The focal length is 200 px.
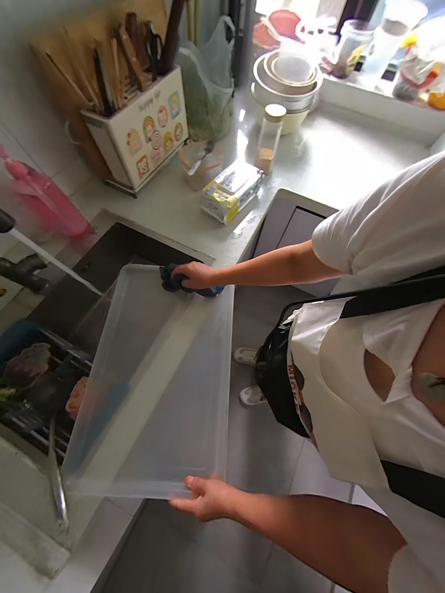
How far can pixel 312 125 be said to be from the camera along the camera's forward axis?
3.093 ft

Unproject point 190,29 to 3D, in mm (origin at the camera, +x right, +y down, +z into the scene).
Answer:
(-114, -950, 710)

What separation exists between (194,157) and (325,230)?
650mm

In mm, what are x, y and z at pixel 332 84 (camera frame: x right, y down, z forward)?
(498, -962, 904)

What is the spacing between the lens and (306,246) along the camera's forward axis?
0.38m

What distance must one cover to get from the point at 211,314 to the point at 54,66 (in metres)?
0.66

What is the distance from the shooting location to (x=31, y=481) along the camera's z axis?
1.504ft

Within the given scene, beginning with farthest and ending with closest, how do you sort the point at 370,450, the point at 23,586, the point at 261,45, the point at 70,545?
the point at 261,45
the point at 70,545
the point at 23,586
the point at 370,450

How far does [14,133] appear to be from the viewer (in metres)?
0.49

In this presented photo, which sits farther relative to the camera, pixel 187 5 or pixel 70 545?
pixel 187 5

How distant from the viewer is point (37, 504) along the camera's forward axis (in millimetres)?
430

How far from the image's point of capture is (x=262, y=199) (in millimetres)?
761

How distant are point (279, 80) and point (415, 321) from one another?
1.01 m

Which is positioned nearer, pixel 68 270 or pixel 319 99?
pixel 68 270

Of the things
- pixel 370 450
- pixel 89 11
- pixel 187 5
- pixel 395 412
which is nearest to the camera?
pixel 395 412

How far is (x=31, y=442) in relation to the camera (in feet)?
1.50

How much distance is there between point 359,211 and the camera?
0.22m

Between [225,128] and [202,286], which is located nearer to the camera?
[202,286]

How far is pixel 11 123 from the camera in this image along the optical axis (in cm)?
47.7

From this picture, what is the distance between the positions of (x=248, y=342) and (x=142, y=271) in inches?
36.30

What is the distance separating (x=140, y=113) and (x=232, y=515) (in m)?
0.98

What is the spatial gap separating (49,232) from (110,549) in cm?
82.8

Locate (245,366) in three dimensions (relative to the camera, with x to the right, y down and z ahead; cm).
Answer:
(14.8, 44.6, 126.4)
